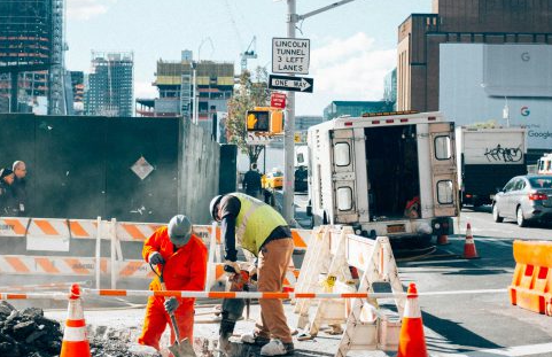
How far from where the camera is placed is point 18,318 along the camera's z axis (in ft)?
30.2

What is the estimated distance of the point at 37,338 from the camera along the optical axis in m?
8.88

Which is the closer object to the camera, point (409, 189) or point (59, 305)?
point (59, 305)

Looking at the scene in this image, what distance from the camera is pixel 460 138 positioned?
3741 centimetres

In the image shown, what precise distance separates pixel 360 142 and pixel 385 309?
21.4 feet

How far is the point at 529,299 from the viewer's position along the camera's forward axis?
38.3ft

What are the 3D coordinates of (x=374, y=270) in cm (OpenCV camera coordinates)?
(101, 95, 922)

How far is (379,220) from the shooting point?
60.1 ft

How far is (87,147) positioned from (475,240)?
10309 mm

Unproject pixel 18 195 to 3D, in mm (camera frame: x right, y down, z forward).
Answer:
(-4464, 297, 15153)

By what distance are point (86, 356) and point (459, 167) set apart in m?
31.3

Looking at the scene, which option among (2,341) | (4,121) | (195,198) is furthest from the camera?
(195,198)

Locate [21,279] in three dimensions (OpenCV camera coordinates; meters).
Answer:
(-4.34, 1.72, 14.84)

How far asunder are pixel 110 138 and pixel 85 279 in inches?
129

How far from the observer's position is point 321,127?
62.1 ft

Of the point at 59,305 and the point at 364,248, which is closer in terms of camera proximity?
the point at 364,248

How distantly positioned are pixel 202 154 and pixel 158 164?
17.3ft

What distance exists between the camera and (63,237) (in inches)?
549

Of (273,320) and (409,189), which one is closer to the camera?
(273,320)

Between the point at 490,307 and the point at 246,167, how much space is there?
63.0 meters

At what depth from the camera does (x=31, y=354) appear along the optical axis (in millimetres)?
8692

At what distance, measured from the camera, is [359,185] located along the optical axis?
1830cm

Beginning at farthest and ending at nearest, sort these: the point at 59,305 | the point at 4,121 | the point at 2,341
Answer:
the point at 4,121
the point at 59,305
the point at 2,341
